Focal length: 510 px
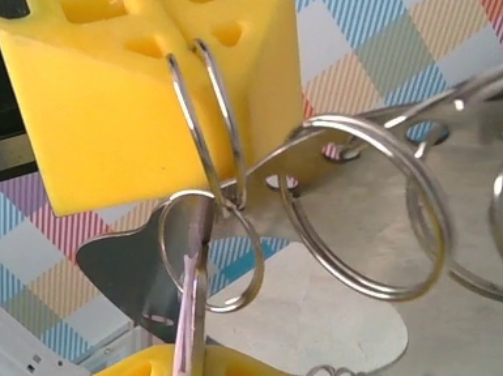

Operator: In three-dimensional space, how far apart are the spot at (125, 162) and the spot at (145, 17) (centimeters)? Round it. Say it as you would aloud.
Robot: Two centimetres
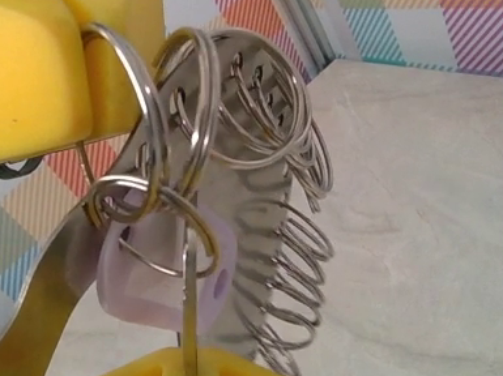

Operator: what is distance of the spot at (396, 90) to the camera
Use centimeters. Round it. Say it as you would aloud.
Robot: Seventy-two centimetres
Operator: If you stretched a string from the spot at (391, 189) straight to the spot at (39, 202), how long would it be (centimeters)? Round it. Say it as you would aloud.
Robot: Forty-seven centimetres
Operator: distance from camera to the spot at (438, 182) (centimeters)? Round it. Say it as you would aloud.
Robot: Fifty-six centimetres
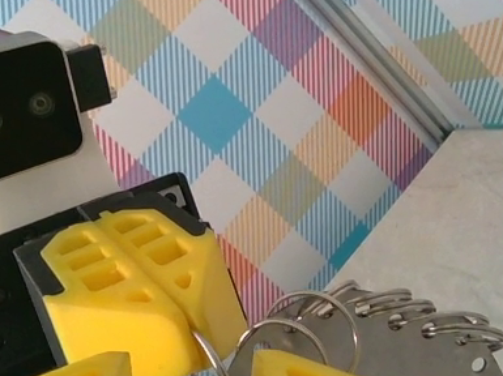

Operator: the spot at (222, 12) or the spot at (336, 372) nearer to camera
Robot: The spot at (336, 372)
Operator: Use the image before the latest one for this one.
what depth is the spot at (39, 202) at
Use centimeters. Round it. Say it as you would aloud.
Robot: Seventy-one centimetres
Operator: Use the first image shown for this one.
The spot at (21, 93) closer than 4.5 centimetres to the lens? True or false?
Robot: False
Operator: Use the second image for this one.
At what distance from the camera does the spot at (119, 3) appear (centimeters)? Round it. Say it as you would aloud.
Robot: Six centimetres
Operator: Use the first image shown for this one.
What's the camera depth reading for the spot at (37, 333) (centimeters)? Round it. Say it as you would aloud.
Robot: Eighty-one centimetres
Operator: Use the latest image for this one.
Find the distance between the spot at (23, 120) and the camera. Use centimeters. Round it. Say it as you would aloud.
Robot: Sixteen centimetres
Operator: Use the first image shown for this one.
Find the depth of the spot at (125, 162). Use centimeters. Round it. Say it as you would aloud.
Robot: Seven centimetres
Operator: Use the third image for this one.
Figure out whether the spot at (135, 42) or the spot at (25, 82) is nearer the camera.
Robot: The spot at (25, 82)
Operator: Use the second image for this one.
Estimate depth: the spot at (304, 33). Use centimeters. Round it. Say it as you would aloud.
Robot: Eighty-seven centimetres
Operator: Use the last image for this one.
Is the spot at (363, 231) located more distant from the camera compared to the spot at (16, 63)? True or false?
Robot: True
